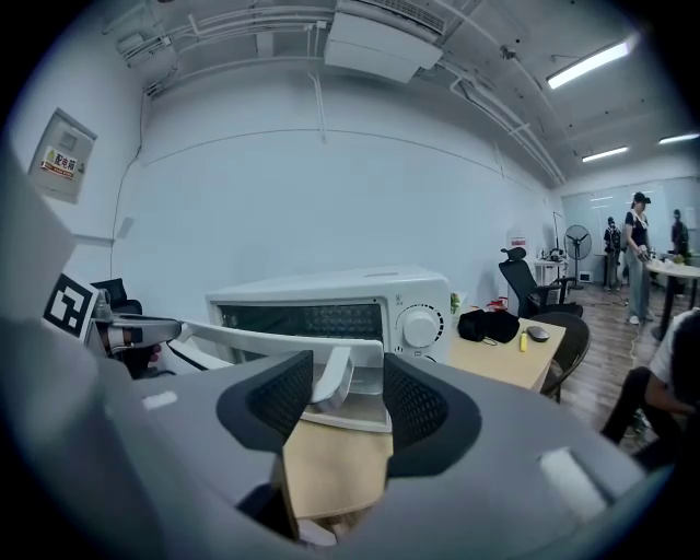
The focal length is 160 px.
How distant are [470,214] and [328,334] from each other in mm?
1847

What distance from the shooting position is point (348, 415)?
23.3 cm

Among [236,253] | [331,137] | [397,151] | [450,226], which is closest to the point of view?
[236,253]

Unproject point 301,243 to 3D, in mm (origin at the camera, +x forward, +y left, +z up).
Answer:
(1072, 331, 210)

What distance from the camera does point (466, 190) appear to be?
1.450 m

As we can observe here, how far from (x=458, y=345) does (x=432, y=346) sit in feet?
1.300

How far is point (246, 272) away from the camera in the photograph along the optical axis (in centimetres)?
99.0

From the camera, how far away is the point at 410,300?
173mm

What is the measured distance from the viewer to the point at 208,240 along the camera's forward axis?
2.988 feet

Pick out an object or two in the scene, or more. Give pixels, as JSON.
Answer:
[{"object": "white bar handle", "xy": [272, 341]}]

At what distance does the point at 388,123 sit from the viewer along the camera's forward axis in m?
1.198

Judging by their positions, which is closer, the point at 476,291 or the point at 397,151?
the point at 397,151

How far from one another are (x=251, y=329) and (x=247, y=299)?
0.529ft

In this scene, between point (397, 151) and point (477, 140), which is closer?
point (397, 151)

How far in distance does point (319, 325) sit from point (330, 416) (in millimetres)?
271

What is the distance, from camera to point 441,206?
1358 millimetres

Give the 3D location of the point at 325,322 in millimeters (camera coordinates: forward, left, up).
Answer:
(479, 76, -142)

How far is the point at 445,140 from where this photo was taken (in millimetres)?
1375
